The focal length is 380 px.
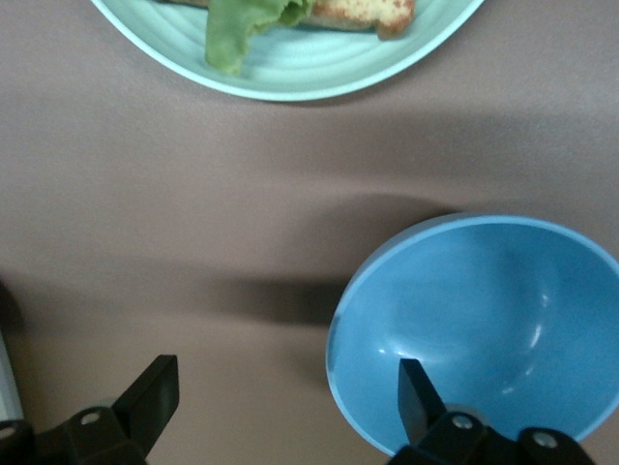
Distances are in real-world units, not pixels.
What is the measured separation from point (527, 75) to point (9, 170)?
27.5 centimetres

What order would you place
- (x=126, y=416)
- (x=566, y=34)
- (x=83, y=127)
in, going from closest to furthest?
(x=126, y=416), (x=566, y=34), (x=83, y=127)

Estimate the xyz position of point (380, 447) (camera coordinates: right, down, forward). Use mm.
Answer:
(34, 104, 185)

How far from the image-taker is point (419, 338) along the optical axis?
8.67 inches

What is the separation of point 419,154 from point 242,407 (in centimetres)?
19.6

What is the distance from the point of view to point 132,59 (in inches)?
7.24

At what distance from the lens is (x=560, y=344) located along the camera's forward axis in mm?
194

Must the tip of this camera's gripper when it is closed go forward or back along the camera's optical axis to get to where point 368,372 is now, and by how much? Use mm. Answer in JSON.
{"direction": "forward", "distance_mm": 38}

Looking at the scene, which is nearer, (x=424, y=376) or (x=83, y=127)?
(x=424, y=376)

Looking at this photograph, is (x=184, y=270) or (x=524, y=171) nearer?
(x=524, y=171)

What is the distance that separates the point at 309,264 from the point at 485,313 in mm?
104

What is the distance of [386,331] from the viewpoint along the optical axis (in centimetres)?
21.8

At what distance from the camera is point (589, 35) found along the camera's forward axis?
0.170 metres

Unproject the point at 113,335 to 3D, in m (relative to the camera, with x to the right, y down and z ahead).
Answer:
(-0.127, 0.063, 0.237)

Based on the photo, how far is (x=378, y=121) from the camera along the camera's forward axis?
0.615 ft

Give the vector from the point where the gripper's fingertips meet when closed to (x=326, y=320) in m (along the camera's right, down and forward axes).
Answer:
(0.019, -0.012, 0.062)

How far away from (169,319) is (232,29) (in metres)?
0.167

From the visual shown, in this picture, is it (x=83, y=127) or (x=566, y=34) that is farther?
(x=83, y=127)

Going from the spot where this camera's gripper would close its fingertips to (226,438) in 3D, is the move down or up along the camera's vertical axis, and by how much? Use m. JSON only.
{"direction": "down", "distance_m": 0.079}

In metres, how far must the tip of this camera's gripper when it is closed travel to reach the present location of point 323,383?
0.085

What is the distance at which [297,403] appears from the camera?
0.247 m

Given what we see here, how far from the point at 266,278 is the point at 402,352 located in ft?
0.299

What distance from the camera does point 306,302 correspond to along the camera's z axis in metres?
0.223

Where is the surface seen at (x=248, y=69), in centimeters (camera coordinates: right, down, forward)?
(-2.9, -7.6, 17.0)

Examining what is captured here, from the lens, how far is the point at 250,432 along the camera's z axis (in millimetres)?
258

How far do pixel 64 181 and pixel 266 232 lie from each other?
0.115m

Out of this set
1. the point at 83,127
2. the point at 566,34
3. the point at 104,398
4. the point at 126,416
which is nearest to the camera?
the point at 126,416
